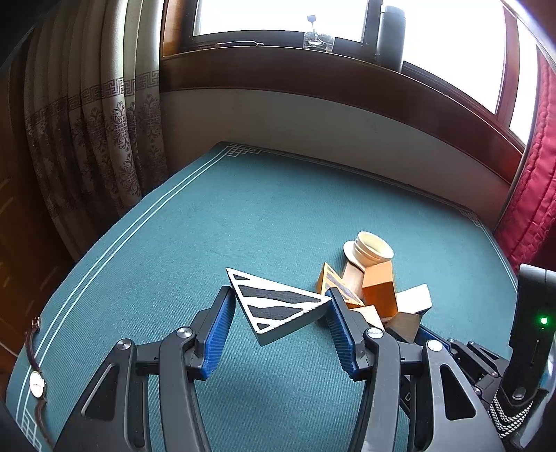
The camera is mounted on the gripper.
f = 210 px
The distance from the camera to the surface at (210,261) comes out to 8.8 in.
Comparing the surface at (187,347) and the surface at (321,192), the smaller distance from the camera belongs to the surface at (187,347).
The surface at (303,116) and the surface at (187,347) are 19.4 in apart.
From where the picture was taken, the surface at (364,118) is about 15.8 in away.
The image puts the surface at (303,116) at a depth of 17.1 in.
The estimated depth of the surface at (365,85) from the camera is 13.6 in.
